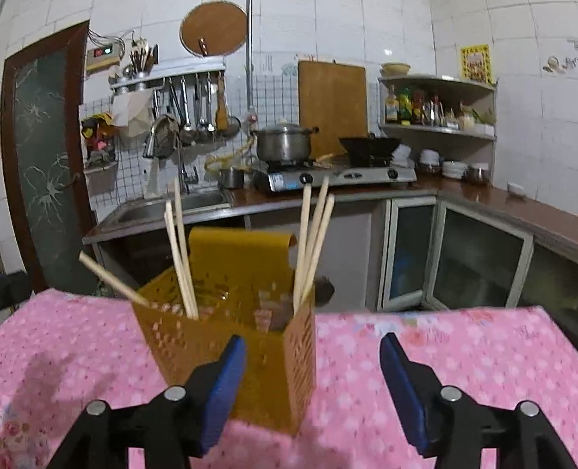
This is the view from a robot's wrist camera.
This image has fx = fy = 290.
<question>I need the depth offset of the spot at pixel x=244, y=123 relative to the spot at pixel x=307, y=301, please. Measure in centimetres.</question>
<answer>120 cm.</answer>
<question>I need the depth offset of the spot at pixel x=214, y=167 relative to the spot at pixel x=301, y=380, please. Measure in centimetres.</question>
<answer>117 cm.</answer>
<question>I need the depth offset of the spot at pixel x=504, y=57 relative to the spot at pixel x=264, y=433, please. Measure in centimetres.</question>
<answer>86 cm.</answer>
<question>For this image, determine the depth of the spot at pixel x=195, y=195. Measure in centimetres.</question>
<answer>129 cm.</answer>
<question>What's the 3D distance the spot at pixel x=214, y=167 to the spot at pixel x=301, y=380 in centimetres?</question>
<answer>132 cm.</answer>
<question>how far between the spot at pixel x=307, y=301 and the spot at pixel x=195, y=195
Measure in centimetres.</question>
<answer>119 cm.</answer>
